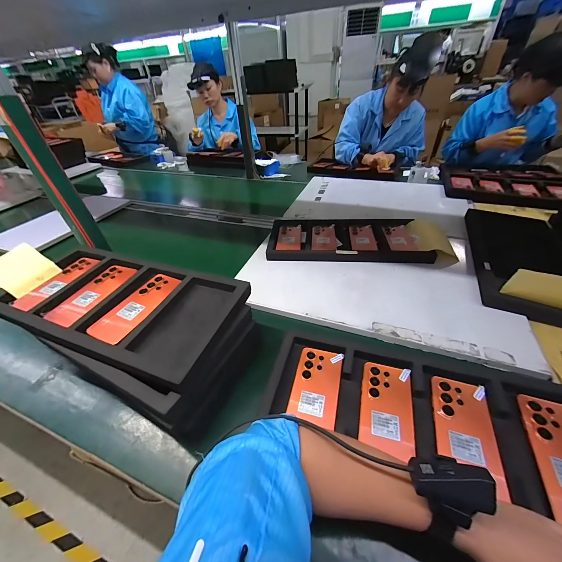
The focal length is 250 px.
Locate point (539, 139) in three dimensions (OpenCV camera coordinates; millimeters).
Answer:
(1579, -867, 1531)

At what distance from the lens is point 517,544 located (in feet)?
0.80

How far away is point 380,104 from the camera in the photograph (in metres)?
1.49

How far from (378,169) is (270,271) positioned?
1.02 m

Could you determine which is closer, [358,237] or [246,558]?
[246,558]

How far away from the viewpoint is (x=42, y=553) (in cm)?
89.3

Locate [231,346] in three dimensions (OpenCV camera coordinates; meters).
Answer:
(-0.088, 0.117, 0.445)

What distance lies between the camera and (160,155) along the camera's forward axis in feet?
5.80

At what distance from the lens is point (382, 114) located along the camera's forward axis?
1.51 meters

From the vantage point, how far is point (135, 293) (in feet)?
1.65

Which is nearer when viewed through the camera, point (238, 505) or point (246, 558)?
point (246, 558)

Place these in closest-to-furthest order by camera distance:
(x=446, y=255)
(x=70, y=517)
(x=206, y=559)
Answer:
(x=206, y=559), (x=446, y=255), (x=70, y=517)

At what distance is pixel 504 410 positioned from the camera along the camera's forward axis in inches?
14.88

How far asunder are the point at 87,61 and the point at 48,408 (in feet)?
8.01

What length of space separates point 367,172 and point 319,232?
74.9cm

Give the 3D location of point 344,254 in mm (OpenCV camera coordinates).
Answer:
(186, -77, 734)

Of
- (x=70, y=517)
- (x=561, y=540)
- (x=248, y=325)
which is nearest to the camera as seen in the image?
(x=561, y=540)

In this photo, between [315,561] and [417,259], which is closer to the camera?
[315,561]

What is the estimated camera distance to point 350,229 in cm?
86.8

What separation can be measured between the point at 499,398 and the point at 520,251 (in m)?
0.58

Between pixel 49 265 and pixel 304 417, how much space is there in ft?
2.12

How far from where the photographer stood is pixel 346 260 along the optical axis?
2.387 ft

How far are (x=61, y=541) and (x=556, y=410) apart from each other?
1.53m
